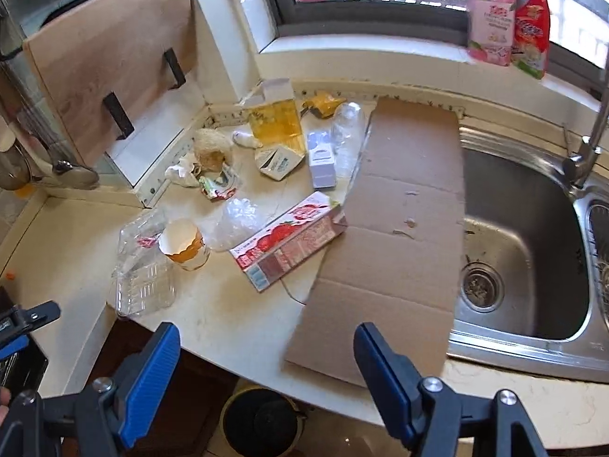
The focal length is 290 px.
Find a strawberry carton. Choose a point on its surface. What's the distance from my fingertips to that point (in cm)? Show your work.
Where the fingertips would meet: at (268, 326), depth ~ 12.9 cm
Strawberry carton: at (308, 226), depth ~ 31.3 cm
Ahead = object depth - fingertip depth = 31.3 - 12.9 = 18.4 cm
Right of the fingertips ~ 4.5 cm
Down from the fingertips ~ -6.0 cm
Straight-line distance = sqrt(ahead**2 + right**2 + down**2) = sqrt(18.4**2 + 4.5**2 + (-6.0)**2) = 19.9 cm
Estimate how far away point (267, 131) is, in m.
0.480
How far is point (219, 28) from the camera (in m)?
0.421
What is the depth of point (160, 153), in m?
0.508
